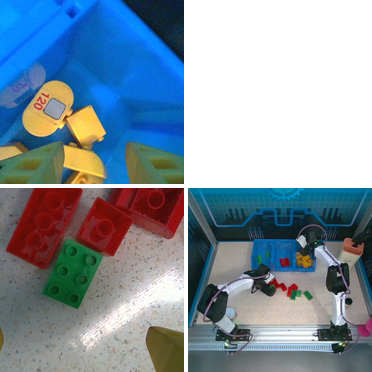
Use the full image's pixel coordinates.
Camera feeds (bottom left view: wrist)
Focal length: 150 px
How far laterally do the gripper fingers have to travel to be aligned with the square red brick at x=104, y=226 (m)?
Approximately 0.023 metres to the right.
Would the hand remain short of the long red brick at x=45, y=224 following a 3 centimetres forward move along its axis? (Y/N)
Y
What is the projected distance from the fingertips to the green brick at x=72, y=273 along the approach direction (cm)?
3.8 centimetres.
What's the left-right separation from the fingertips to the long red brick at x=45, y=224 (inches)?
0.8 inches to the left, roughly.
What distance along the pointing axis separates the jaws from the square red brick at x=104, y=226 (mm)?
About 51 millimetres.
